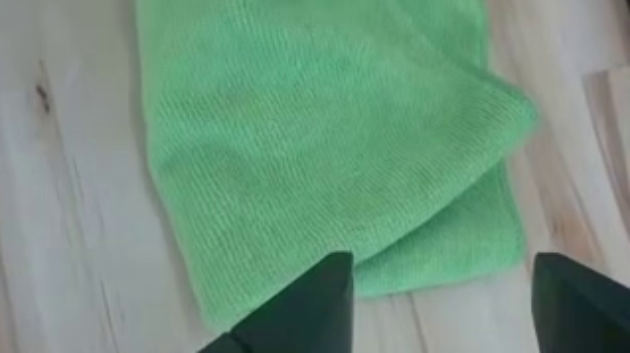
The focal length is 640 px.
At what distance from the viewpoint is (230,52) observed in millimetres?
248

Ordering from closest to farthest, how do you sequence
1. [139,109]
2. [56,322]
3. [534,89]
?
[56,322]
[139,109]
[534,89]

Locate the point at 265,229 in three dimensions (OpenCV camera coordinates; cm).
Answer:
(-1.8, 2.0, 24.5)

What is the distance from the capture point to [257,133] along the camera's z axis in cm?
25.2

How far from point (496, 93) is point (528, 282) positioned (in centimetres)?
9.0

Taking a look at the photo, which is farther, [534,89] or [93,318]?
[534,89]

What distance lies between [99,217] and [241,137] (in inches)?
2.37

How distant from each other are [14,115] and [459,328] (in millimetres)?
197

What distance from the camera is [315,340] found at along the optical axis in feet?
0.241

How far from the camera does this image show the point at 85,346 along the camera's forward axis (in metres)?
0.238

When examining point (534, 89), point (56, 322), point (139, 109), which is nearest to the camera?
point (56, 322)

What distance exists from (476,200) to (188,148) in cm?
12.3

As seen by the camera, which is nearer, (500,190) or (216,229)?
(216,229)

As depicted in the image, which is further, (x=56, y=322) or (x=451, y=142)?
(x=451, y=142)

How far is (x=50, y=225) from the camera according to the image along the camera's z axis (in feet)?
0.798

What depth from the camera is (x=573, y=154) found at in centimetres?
31.1

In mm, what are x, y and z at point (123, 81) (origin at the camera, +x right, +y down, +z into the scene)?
(-74, -37, 261)

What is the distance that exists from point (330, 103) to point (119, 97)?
83 mm

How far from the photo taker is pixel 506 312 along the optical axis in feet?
0.931

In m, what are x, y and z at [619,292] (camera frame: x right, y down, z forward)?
(0.041, 0.016, 0.083)

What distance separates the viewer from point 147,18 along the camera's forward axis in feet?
0.825

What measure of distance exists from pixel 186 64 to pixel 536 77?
17.4 centimetres

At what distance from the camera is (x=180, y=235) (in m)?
0.243
